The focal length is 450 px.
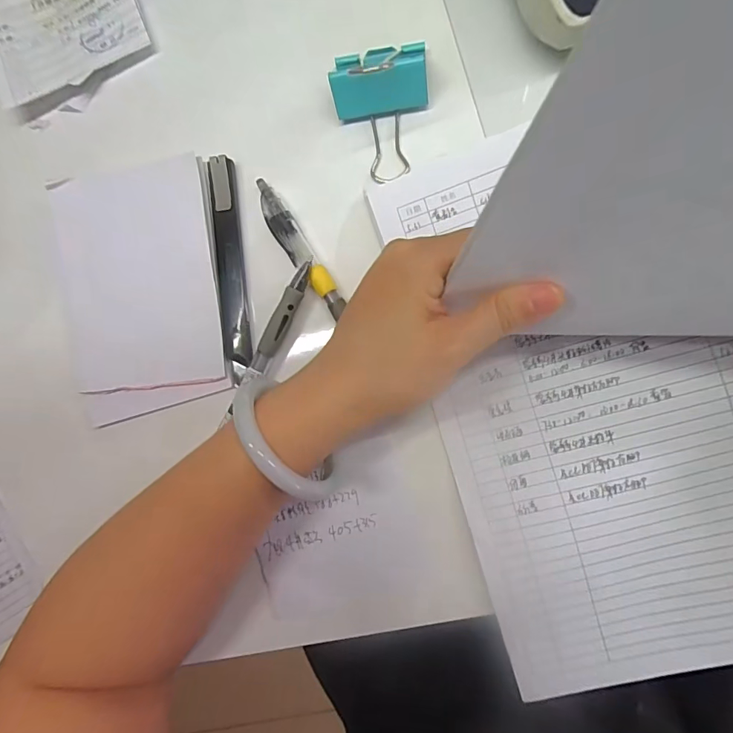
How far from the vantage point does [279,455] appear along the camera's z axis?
0.20 m

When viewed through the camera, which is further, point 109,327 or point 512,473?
point 109,327

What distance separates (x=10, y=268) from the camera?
12.10 inches

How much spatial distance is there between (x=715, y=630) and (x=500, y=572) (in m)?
0.11

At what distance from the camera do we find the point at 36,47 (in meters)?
0.28

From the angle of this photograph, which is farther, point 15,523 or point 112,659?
point 15,523

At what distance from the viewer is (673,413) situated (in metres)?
0.23

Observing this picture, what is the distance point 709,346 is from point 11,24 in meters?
0.45

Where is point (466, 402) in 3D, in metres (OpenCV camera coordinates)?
(0.054, 0.019, 0.248)

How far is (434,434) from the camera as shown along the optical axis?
24.9 centimetres

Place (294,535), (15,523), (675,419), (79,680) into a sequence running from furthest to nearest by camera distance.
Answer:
1. (15,523)
2. (294,535)
3. (675,419)
4. (79,680)

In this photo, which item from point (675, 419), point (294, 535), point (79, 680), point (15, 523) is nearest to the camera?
point (79, 680)

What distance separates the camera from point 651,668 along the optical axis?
235 millimetres

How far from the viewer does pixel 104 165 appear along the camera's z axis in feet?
0.91

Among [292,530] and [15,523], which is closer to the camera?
[292,530]

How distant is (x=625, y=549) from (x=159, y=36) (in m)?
0.40

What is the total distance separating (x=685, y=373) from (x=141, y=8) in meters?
0.37

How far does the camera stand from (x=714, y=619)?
232 millimetres

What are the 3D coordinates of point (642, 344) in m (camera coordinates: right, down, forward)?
(0.139, -0.011, 0.232)

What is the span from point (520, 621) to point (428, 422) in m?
0.11

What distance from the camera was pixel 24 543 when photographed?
29.0 cm

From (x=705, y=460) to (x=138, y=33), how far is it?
0.40 m

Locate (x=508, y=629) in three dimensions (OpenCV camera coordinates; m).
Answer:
(0.075, 0.139, 0.241)
